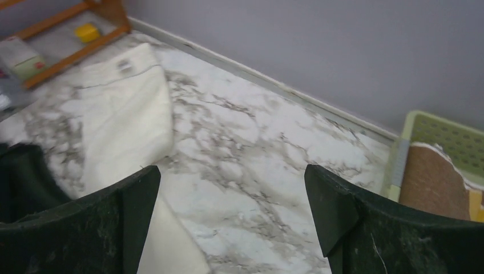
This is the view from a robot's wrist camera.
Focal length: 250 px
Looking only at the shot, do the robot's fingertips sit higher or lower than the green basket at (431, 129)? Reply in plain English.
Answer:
The robot's fingertips are lower in the shot.
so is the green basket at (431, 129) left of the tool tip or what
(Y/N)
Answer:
N.
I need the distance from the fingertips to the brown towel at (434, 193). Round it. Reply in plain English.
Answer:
The gap from the gripper tips to the brown towel is around 13 inches.
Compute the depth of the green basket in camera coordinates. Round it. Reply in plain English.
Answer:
The z-distance from the camera to the green basket is 15 inches.
